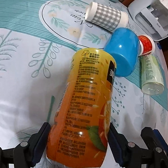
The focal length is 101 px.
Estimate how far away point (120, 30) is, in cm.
16.1
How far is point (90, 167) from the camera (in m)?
0.072
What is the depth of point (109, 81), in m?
0.100
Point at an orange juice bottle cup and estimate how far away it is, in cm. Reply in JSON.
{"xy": [85, 105], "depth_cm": 8.4}
